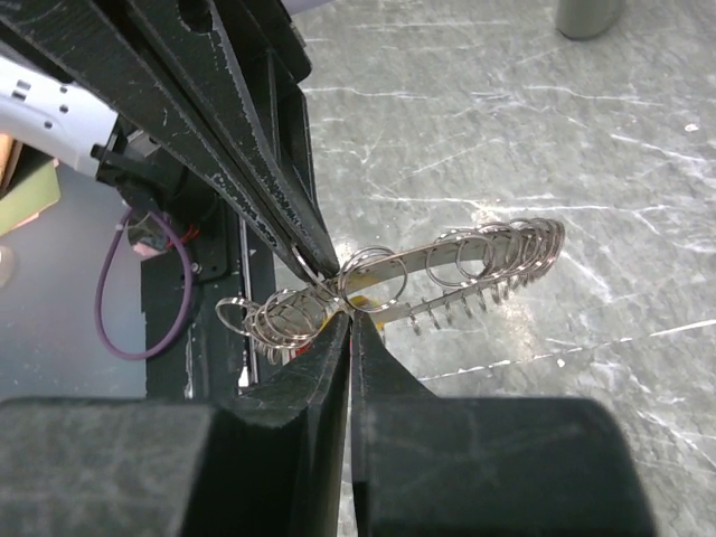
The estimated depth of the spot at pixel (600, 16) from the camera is 44.2 centimeters.
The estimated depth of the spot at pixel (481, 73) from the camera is 48.9 centimeters.
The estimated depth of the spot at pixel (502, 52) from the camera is 49.1 centimeters.
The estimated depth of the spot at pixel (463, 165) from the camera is 45.9 centimeters.
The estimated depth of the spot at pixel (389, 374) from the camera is 9.1 centimeters.
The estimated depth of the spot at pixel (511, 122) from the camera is 46.1 centimeters.
